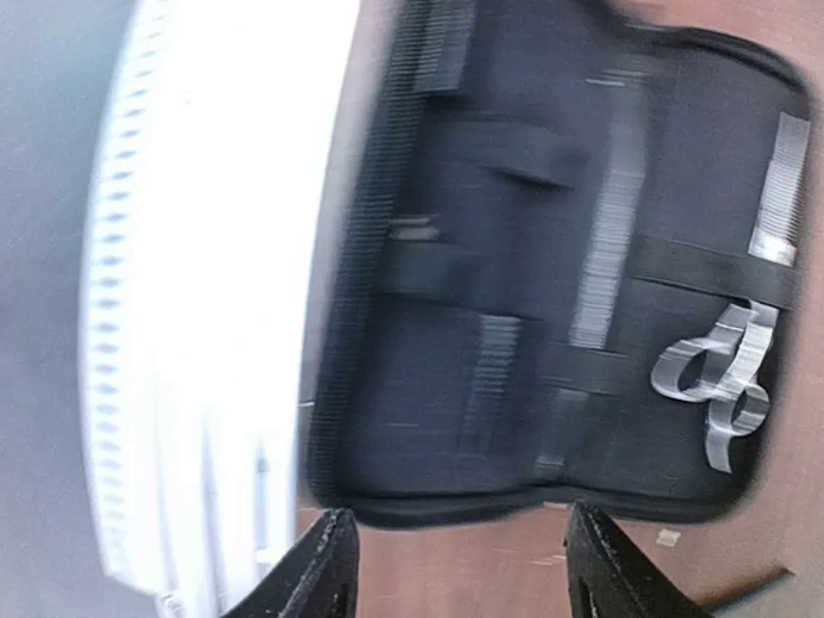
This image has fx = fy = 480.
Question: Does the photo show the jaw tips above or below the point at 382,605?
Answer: above

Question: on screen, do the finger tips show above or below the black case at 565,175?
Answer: below

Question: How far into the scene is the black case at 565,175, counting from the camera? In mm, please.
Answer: 171

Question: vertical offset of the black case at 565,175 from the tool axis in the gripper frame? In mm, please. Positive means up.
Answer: 53

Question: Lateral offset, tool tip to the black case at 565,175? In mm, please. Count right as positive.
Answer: 39

